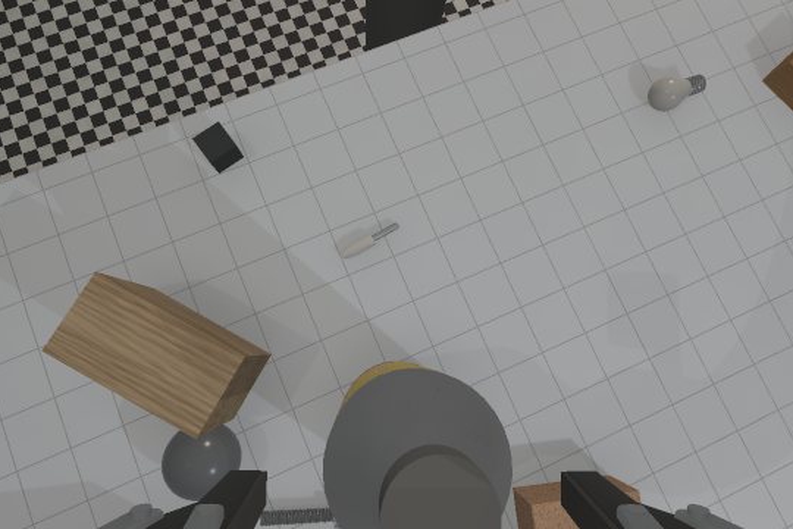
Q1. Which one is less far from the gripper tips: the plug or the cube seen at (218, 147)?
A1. Looking at the plug and the cube seen at (218, 147), the one closer to the robot's fingers is the plug.

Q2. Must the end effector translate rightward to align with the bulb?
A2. Yes

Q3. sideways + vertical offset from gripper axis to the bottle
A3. Along its own axes, the gripper should go toward the bottle by 0.001 m to the right and 0.014 m up.

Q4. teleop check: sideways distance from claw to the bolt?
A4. For the fingers to line up with the bolt, the hand should shift 0.056 m to the left.

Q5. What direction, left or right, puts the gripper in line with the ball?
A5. For alignment with the ball, the direction of travel is left.

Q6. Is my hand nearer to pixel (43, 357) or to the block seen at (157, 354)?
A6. Of pixel (43, 357) and the block seen at (157, 354), the one the claw is nearest to is the block seen at (157, 354).

